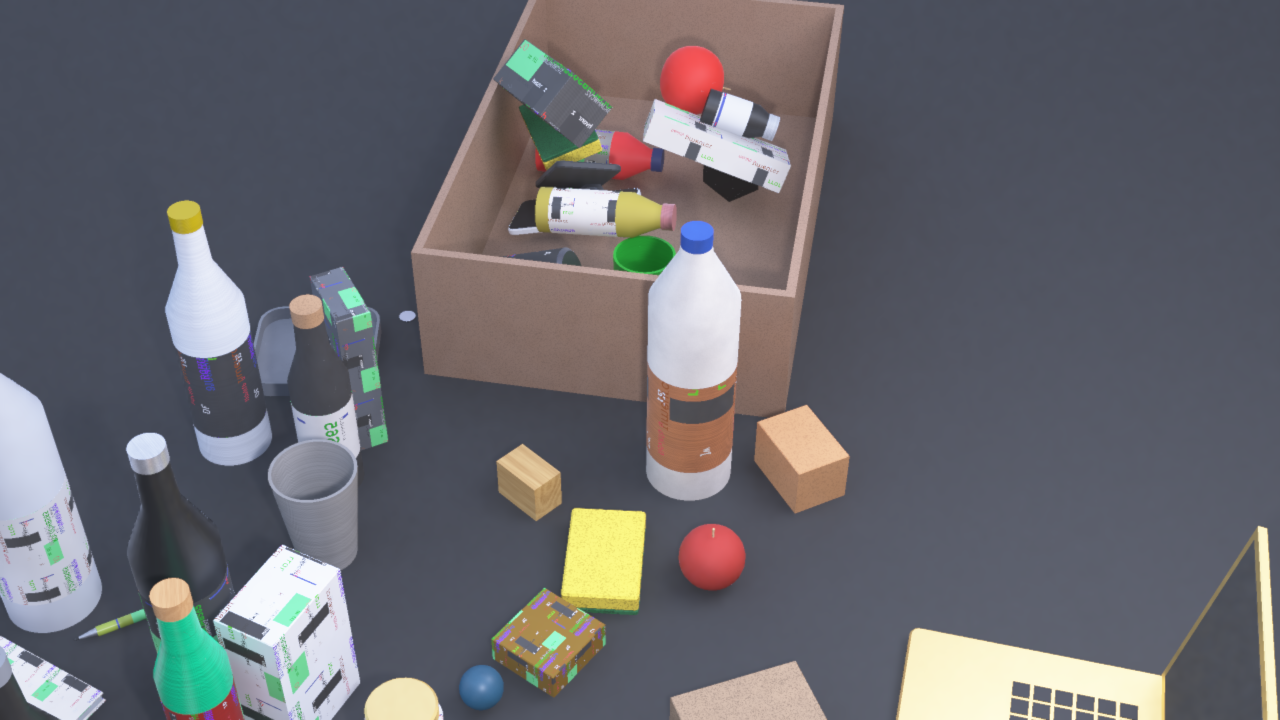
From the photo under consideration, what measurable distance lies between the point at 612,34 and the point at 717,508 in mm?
780

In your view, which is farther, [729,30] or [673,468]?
[729,30]

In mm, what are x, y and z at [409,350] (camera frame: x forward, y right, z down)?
(1806, -260, -11)

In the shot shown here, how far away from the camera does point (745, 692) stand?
1.389 metres

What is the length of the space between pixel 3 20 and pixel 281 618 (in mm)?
1404

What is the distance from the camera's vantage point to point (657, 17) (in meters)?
2.103

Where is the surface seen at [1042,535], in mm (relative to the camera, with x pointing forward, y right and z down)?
(1603, 403, 176)

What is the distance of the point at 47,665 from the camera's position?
4.793ft

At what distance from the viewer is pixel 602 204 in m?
1.783

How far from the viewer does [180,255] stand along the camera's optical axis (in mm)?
1517

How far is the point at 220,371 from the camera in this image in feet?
5.197

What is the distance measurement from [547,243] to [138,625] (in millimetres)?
690

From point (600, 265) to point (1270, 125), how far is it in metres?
0.951

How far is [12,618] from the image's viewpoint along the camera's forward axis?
1.506 m

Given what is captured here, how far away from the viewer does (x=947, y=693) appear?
1443mm

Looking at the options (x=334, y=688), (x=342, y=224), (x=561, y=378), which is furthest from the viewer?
(x=342, y=224)

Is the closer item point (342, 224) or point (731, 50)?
point (342, 224)
